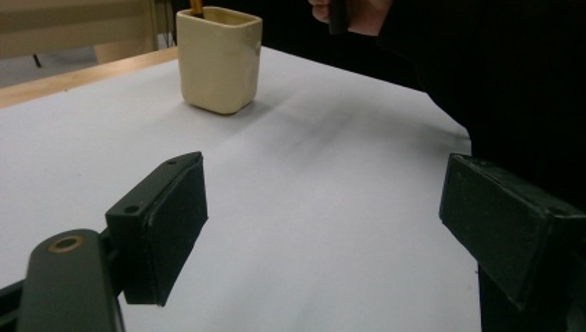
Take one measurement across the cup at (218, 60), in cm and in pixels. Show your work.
True span ~ 9.7 cm
Opposite edges: (178, 60), (259, 60)
Span in the image = 259 - 178 = 81 px
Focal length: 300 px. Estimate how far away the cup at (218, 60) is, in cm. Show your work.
Distance = focal length * true span / span in the image = 300 * 9.7 / 81 = 35.9 cm
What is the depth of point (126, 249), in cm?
6.7
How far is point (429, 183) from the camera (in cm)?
33.6
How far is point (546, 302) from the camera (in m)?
0.068
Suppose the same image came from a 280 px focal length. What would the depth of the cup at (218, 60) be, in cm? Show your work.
Distance = focal length * true span / span in the image = 280 * 9.7 / 81 = 33.5 cm
